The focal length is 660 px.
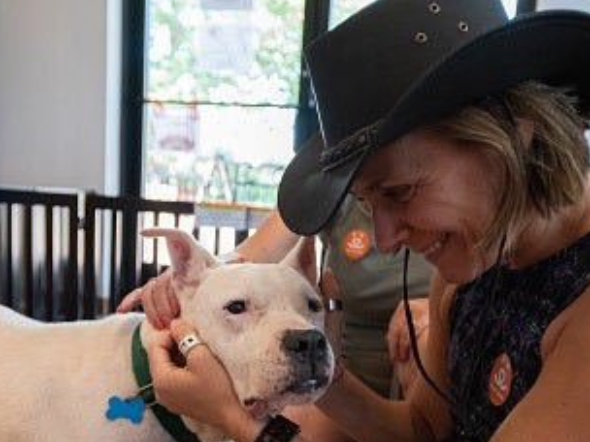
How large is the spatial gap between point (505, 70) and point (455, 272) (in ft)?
0.83

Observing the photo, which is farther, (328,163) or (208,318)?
(208,318)

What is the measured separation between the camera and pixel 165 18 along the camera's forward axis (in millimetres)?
4173

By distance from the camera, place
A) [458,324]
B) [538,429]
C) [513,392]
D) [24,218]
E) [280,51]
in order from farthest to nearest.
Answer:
[280,51]
[24,218]
[458,324]
[513,392]
[538,429]

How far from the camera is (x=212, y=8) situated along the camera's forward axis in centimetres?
405

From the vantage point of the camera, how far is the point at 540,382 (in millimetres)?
690

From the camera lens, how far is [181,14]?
4137mm

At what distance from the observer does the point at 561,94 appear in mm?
769

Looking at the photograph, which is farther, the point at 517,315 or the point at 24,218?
the point at 24,218

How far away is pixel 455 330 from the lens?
978 millimetres

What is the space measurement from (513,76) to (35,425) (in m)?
0.89

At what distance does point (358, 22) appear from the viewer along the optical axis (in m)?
0.83

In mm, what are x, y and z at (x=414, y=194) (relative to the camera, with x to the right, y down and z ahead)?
(143, -29, 772)

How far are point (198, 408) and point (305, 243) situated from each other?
0.39 metres

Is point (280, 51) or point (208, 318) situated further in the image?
point (280, 51)

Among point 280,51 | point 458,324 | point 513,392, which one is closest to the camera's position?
point 513,392

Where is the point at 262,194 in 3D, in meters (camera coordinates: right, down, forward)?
(-0.18, -0.14, 3.98)

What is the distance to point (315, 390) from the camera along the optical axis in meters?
0.91

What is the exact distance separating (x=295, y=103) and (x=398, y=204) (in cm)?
316

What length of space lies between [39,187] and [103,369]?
3361 mm

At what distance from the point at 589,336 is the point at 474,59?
31 centimetres

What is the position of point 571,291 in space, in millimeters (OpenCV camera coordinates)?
(334, 86, 760)

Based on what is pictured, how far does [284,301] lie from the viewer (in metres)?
1.02
